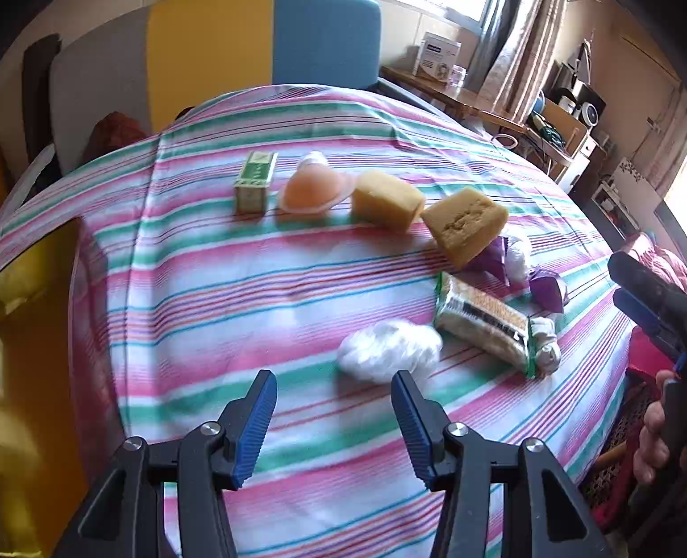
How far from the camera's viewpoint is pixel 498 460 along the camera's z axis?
5.8 centimetres

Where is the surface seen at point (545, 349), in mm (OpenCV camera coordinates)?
(177, 56, 185)

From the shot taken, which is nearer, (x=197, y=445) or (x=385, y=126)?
(x=197, y=445)

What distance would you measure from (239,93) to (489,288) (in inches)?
18.77

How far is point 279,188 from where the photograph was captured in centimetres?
27.7

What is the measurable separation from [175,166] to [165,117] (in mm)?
575

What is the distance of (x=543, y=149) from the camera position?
1215 mm

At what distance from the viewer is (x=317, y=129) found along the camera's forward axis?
35.4 centimetres

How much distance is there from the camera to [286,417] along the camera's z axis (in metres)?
0.145

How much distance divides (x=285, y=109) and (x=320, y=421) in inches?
15.51

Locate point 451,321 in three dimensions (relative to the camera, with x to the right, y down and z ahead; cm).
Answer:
(8.1, 3.1, 19.3)

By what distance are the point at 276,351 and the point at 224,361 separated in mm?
35

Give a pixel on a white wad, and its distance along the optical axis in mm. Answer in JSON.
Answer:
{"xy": [389, 351], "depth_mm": 153}

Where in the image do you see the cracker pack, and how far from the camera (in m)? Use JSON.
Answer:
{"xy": [485, 322], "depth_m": 0.191}

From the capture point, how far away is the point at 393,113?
1.378ft

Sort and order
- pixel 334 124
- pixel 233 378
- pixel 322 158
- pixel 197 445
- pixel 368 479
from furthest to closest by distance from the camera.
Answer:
1. pixel 334 124
2. pixel 322 158
3. pixel 233 378
4. pixel 368 479
5. pixel 197 445

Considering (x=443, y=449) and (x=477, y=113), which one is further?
(x=477, y=113)

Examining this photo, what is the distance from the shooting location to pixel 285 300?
0.644 feet

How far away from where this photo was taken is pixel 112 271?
0.593 feet
